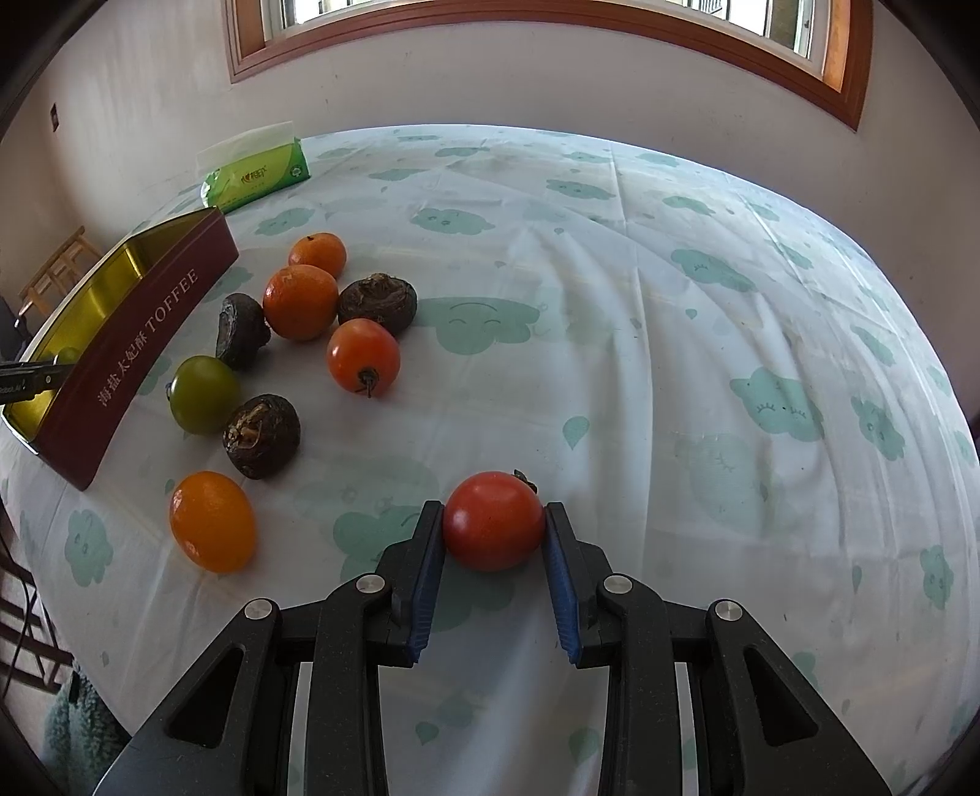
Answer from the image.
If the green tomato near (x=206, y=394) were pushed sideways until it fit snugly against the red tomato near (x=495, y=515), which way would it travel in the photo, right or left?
Right
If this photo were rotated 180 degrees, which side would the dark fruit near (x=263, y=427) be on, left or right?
Right
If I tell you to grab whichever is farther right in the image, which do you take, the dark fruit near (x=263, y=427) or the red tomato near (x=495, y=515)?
The red tomato
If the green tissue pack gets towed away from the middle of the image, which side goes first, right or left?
Left
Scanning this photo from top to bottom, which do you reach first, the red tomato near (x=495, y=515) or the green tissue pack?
The green tissue pack
